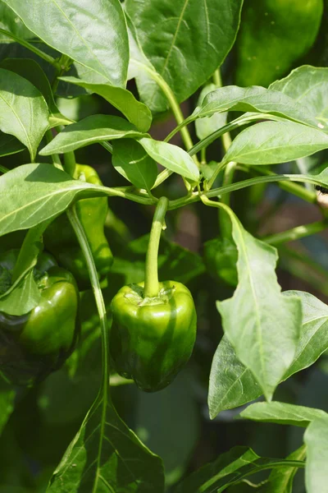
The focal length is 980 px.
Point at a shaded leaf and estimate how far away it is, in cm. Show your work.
Location: (253, 103)
Edge pixels: (202, 100), (307, 108)
Apparent span = √((307 − 202)² + (108 − 100)²) = 105 px
Real span ≈ 7.3 cm
Depth = focal length × real span ÷ apparent span = 980 × 7.3 ÷ 105 = 68.1 cm
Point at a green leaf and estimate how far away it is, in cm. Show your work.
Location: (261, 312)
Edge pixels: (228, 209), (271, 398)
Apparent span = √((271 − 228)² + (398 − 209)²) = 194 px
Real span ≈ 12.1 cm
Depth = focal length × real span ÷ apparent span = 980 × 12.1 ÷ 194 = 61.1 cm
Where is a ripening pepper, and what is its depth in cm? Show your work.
Location: (93, 232)
Edge pixels: (79, 287), (88, 166)
Apparent span = √((88 − 79)² + (287 − 166)²) = 121 px
Real span ≈ 10.0 cm
Depth = focal length × real span ÷ apparent span = 980 × 10.0 ÷ 121 = 81.0 cm
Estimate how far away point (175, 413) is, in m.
1.07
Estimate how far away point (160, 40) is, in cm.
80.9
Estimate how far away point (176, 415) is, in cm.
106.8
